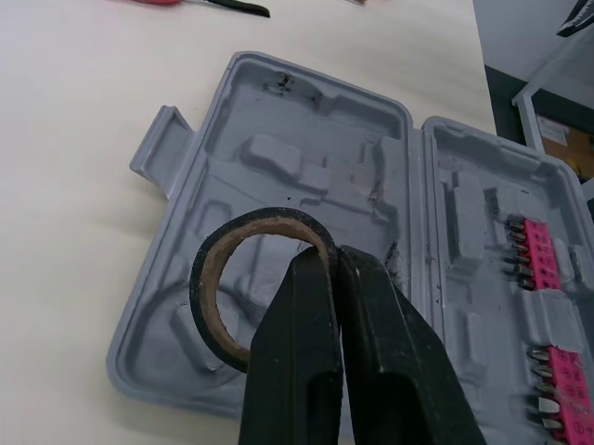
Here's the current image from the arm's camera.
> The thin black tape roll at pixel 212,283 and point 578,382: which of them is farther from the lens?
point 578,382
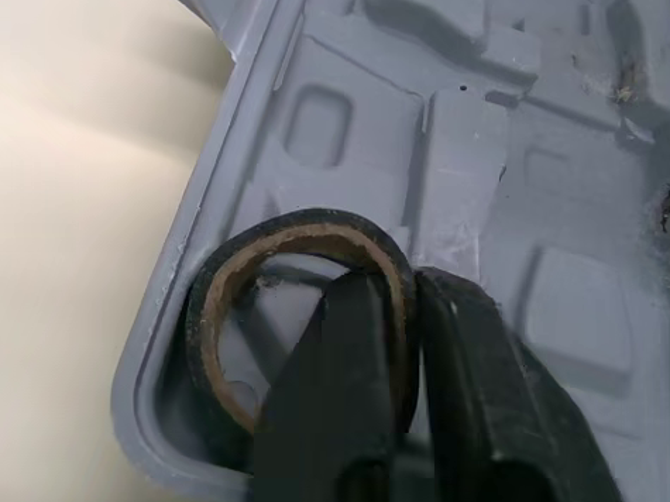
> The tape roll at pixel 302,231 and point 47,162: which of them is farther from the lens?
point 47,162
